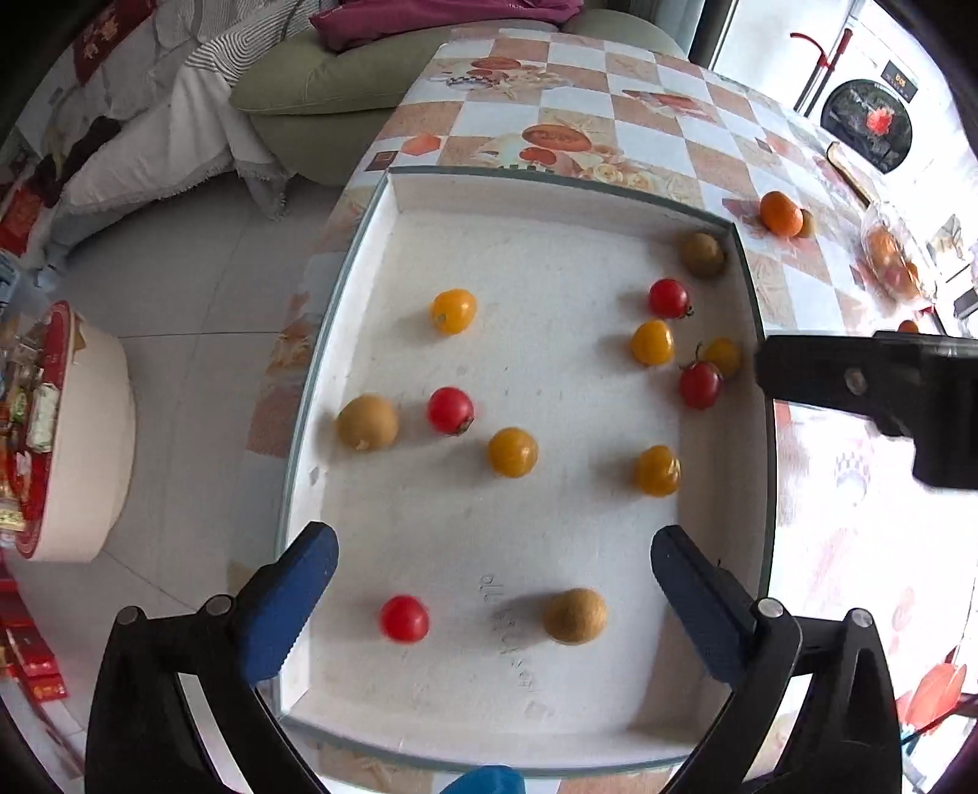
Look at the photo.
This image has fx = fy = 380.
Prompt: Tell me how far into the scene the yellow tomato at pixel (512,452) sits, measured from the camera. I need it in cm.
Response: 15.1 cm, roughly.

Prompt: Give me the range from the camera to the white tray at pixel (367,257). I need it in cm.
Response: About 17.9 cm.

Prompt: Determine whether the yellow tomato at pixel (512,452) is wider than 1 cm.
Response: yes

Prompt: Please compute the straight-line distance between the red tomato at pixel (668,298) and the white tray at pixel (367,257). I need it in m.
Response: Close to 0.158 m.

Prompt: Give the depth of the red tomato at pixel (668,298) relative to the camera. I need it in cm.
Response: The camera is 17.3 cm from the red tomato at pixel (668,298).

